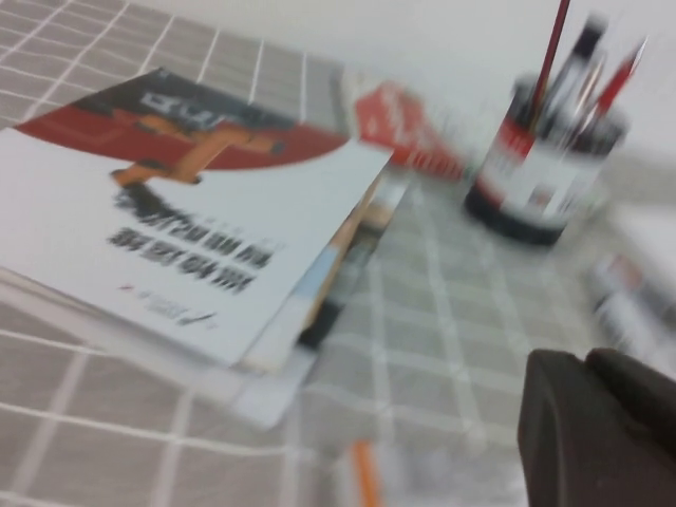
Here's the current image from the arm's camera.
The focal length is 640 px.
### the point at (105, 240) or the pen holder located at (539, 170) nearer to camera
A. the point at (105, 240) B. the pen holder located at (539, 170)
A.

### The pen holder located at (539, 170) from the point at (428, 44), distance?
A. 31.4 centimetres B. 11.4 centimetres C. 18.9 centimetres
A.

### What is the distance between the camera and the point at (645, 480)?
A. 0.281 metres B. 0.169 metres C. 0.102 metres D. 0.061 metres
D.

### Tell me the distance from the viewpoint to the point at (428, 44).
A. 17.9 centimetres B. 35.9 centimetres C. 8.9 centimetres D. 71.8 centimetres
D.

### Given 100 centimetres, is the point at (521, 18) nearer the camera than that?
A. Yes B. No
A.

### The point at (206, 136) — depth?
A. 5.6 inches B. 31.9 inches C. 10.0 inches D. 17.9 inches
D.

